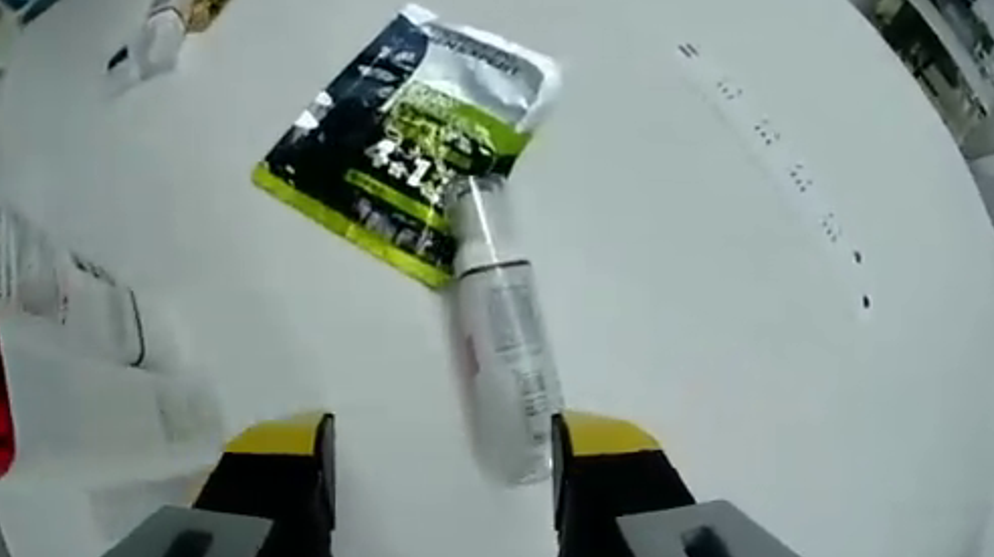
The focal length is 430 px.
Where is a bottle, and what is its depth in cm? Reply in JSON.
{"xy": [500, 317], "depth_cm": 15.3}
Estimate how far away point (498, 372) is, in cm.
14.6
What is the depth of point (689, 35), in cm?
27.6
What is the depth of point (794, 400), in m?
0.16
